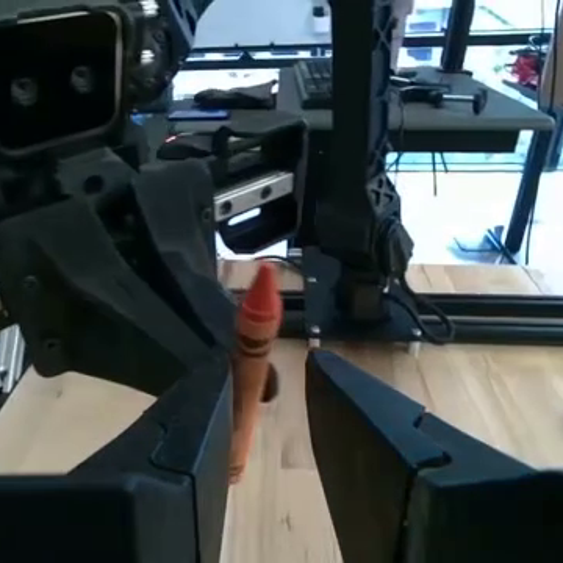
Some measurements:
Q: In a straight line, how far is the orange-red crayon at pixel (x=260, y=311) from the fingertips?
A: 1.4 cm.
